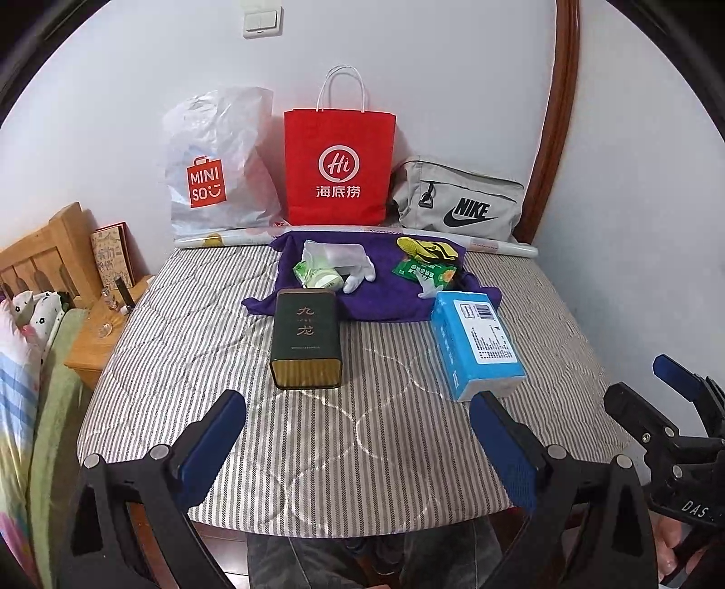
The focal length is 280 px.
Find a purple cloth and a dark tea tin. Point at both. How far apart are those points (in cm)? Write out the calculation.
Purple cloth: at (376, 304), depth ≈ 40.5 cm
Dark tea tin: at (306, 345), depth ≈ 30.3 cm
Gap in the image plane ≈ 9.7 cm
Depth gap = 40.5 - 30.3 = 10.2 cm
Total distance = √(gap in the image plane² + depth gap²) = √(9.7² + 10.2²) = 14.1 cm
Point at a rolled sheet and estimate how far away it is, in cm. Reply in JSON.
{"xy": [499, 247], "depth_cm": 61.0}
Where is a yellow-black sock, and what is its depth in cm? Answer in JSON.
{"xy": [428, 249], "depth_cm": 45.1}
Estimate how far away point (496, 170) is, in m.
0.665
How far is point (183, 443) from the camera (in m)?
0.069
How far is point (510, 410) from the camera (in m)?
0.327
